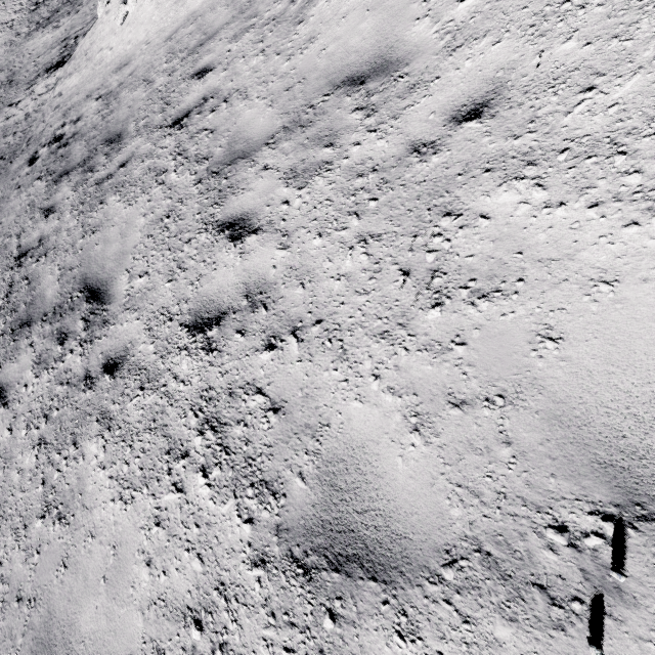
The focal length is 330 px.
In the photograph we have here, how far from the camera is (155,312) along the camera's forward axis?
11.7 feet

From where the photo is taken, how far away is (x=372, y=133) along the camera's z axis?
2961 millimetres

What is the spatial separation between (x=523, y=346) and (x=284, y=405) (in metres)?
1.58

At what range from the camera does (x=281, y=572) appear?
1.97 metres

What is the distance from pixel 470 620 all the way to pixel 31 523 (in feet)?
13.1

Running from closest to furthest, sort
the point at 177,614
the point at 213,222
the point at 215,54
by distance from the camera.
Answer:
the point at 177,614, the point at 213,222, the point at 215,54

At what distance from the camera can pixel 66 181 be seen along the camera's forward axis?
6.89 meters

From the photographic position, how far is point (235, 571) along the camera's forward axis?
6.92ft

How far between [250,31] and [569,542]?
7.20 meters

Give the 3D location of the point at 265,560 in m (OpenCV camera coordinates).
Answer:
(-0.39, 1.46, 2.05)

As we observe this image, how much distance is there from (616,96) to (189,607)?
13.5ft

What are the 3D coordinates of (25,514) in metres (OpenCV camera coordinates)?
(-3.05, 1.88, 3.30)

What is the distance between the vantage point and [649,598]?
4.24 ft

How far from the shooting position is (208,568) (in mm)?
2205

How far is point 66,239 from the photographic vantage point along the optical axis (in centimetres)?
561

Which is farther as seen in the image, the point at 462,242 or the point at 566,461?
the point at 462,242

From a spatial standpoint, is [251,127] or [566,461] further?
[251,127]

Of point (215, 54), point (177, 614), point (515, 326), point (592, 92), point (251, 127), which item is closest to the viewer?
point (515, 326)

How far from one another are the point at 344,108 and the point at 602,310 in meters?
2.93

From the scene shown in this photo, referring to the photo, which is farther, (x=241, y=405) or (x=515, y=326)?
(x=241, y=405)

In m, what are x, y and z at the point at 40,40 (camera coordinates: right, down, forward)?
(-26.52, -26.52, 30.25)

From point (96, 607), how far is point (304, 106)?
498 centimetres

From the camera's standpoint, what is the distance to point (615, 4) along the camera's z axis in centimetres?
206
